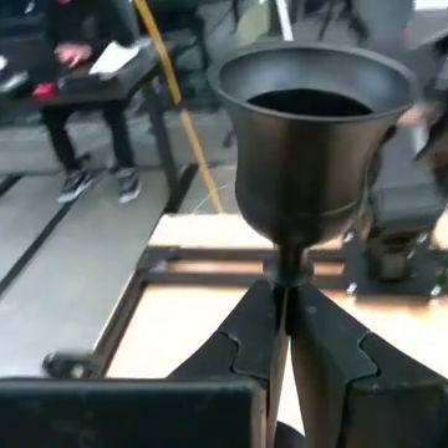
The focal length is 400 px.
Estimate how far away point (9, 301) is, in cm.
200.4
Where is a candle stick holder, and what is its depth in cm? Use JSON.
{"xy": [312, 147], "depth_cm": 7.5}
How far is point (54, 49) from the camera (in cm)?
198.4
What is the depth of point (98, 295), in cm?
194.7
